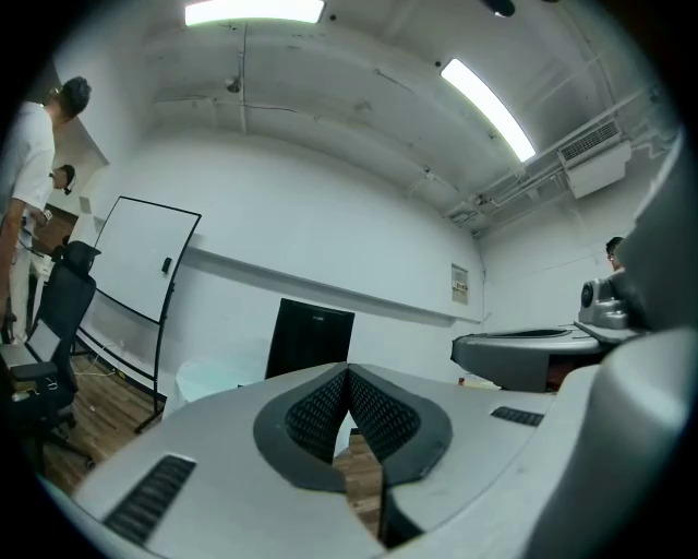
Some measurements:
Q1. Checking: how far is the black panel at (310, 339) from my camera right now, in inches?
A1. 30.9

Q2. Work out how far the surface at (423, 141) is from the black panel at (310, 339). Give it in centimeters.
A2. 224.2

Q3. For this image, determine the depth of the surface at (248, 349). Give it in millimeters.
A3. 1177

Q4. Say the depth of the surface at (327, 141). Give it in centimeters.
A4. 154.3

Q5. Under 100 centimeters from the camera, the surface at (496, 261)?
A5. Nope

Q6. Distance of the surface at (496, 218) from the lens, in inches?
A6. 80.4

